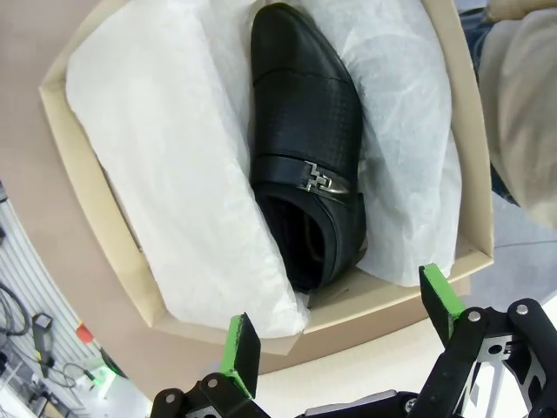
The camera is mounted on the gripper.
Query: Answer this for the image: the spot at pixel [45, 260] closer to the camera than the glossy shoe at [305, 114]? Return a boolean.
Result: False
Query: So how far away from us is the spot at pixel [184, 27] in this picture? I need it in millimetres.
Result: 191 mm
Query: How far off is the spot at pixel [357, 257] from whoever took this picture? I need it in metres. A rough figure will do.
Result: 0.32 m
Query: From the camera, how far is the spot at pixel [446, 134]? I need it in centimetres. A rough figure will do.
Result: 25 cm
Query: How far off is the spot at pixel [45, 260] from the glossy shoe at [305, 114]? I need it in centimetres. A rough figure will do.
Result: 45 cm
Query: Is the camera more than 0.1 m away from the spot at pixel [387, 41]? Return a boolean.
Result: True
